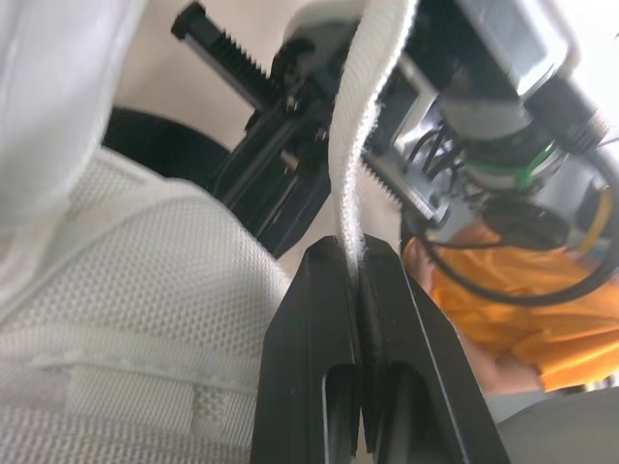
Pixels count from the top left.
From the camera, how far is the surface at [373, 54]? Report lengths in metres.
0.068 m.

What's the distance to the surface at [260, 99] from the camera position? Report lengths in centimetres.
14.4 cm.

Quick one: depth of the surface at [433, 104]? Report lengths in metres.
0.129 m.

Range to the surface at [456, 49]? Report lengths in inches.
3.3 in.

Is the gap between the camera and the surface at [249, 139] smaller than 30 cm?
Yes.

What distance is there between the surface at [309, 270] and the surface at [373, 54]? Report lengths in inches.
1.6 in.

